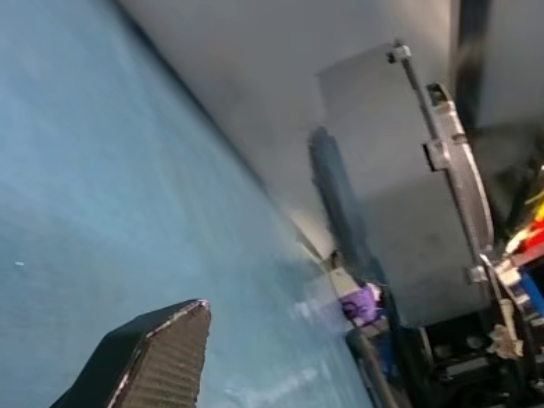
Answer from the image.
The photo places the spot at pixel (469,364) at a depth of 18.5 centimeters.
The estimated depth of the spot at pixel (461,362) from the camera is 18.6 centimeters.
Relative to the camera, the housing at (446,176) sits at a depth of 13.2 centimeters.
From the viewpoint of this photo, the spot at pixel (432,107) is 13.2 centimeters away.
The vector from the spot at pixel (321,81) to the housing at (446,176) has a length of 4.2 centimeters.
